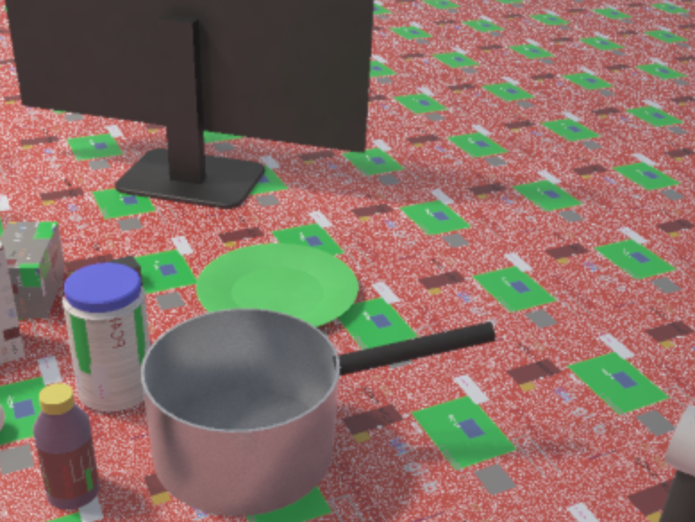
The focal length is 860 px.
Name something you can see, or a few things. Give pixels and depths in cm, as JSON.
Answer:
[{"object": "monitor", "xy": [190, 18], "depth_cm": 132.1}]

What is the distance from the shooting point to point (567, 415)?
100.2 centimetres

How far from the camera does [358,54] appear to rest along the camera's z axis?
1296 millimetres

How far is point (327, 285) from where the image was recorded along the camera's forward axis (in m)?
1.21

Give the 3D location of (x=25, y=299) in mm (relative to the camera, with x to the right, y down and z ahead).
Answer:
(-409, 49, 1104)

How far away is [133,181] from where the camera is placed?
144.2cm

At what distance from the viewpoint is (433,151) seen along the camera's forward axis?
1.63 meters

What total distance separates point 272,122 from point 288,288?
12.73 inches

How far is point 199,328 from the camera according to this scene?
95.0 centimetres

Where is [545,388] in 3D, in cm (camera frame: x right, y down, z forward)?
(24.2, 15.6, 104.2)

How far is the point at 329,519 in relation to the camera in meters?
0.85

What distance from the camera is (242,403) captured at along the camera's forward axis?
0.99 m
